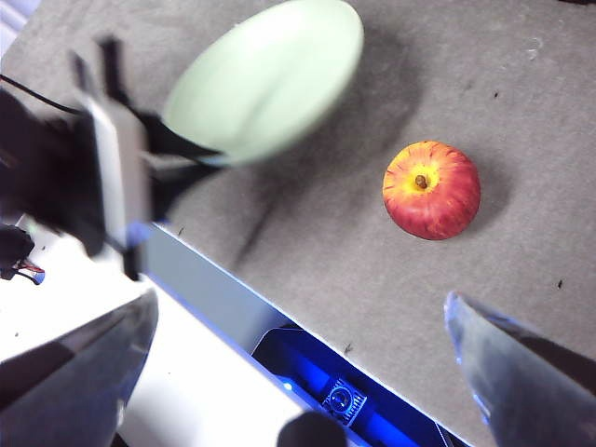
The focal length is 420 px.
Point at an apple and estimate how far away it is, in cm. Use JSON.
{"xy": [431, 189], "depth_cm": 29.5}
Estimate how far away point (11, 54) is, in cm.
71.4
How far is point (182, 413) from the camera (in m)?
0.377
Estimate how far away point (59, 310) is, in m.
0.476
